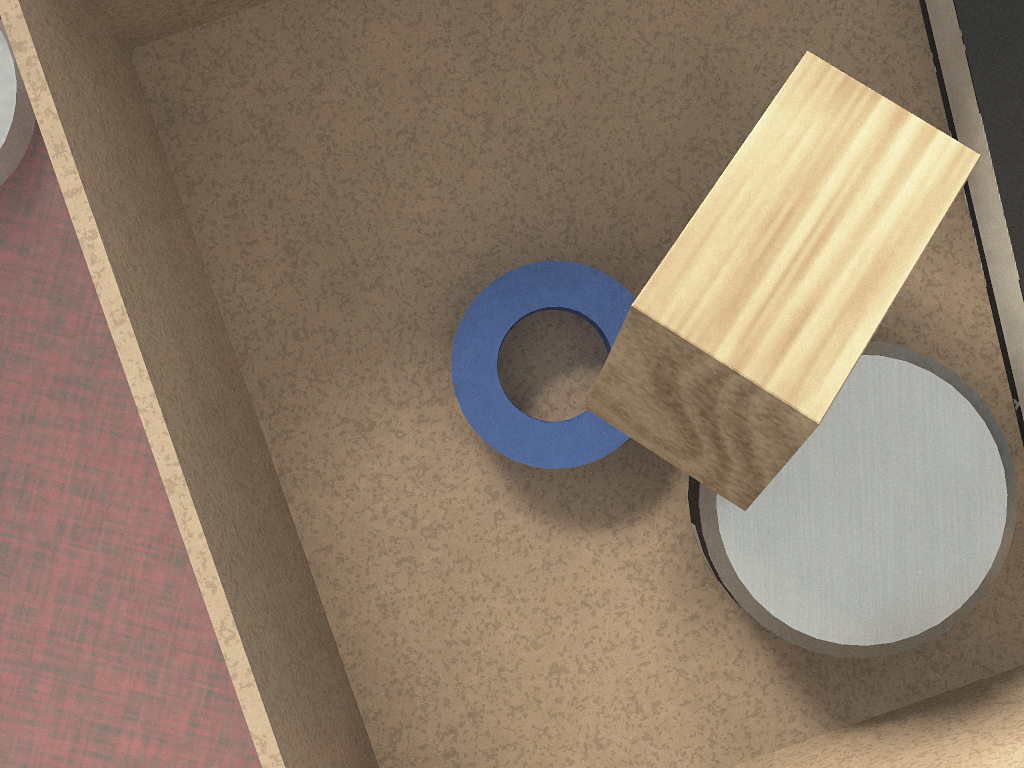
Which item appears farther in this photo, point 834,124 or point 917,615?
point 917,615

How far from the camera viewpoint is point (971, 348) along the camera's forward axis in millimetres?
448

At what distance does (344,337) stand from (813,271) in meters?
0.151

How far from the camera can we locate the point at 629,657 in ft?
1.468

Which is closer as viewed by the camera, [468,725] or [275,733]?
[275,733]

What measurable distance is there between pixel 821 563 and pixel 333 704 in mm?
134

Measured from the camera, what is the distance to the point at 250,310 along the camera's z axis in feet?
1.469

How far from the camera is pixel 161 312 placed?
1.200 ft

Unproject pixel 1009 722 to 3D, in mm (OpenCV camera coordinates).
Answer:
(128, 87, 401)

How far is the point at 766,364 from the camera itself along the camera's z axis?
0.340m

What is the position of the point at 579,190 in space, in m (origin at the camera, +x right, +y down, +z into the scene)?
(0.019, -0.055, 0.448)

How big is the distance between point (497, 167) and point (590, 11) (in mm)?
52

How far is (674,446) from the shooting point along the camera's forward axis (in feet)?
1.266

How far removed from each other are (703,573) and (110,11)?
0.735ft

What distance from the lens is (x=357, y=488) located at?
44.8cm

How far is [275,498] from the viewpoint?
1.414 ft
